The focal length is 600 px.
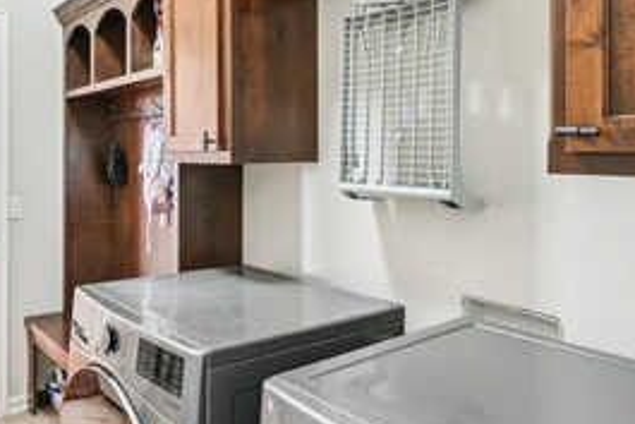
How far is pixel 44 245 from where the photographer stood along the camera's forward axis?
115 inches

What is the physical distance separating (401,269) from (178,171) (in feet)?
2.63

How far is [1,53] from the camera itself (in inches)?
103

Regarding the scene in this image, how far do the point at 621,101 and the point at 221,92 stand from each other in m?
1.03

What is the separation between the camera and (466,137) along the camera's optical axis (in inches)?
62.7

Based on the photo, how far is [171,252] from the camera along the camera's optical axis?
2.22 m

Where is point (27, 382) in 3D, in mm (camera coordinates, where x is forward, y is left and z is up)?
(2861, 1476, -858)

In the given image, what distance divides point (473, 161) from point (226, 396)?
83 cm

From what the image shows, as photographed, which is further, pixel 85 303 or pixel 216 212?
pixel 216 212

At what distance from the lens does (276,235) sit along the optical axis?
211 centimetres

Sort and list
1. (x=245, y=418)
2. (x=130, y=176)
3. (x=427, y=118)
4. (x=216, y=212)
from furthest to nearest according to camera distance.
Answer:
(x=130, y=176)
(x=216, y=212)
(x=427, y=118)
(x=245, y=418)

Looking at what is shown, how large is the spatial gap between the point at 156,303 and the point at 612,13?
3.90ft

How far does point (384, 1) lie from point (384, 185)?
1.63 ft

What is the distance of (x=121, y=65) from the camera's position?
2594mm

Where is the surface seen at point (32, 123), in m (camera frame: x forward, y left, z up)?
(2.79, 1.46, 0.45)

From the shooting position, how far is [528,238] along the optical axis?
150 cm

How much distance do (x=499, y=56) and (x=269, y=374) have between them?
91cm

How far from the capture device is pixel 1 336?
2759mm

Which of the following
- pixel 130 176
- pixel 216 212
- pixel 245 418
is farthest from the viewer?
pixel 130 176

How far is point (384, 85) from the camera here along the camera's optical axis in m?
1.65

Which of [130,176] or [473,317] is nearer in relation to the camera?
[473,317]

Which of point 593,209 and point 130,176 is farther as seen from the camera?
point 130,176

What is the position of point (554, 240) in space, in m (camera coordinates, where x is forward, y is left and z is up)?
(1.47, -0.49, -0.05)
